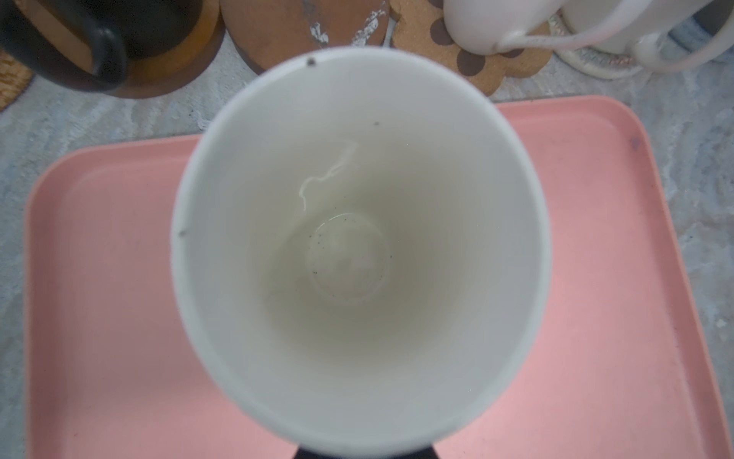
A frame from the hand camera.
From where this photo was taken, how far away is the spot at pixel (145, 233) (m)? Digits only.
0.150
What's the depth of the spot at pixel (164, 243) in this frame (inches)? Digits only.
5.9
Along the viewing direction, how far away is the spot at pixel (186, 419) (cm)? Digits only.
14.0
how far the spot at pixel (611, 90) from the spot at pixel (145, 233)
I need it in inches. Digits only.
13.0
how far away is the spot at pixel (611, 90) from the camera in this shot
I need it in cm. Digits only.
19.2
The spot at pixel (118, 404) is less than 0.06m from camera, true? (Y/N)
N.
